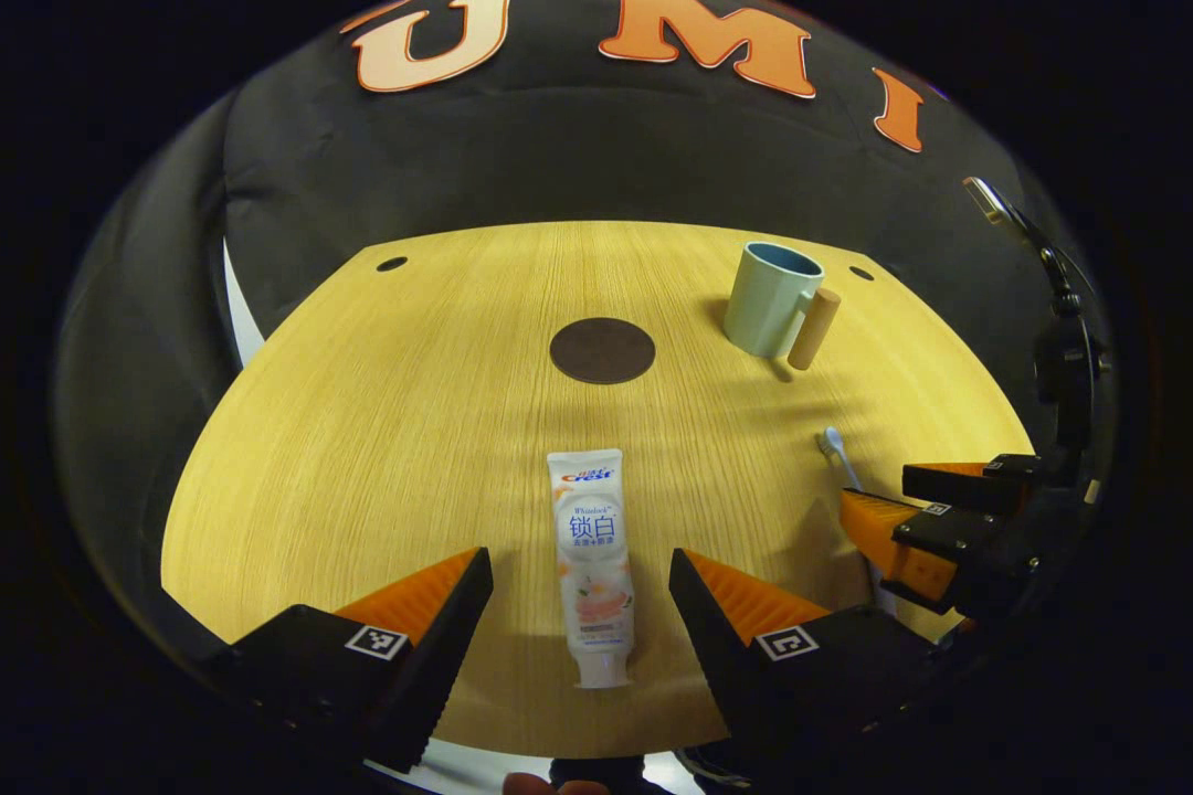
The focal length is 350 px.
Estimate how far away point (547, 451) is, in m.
0.243
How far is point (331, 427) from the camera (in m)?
0.259
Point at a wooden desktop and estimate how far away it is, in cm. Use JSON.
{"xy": [405, 420], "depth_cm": 26.4}
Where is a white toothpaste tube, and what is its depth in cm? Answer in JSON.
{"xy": [591, 558], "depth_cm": 17.3}
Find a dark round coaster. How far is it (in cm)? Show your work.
Pixel: (602, 350)
Edge pixels: (549, 351), (655, 351)
Apparent size = 655 − 549 = 106 px
Real size ≈ 9.5 cm
Distance = focal length × real size ÷ apparent size = 350 × 9.5 ÷ 106 = 31.4 cm
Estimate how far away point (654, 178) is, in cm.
48.6
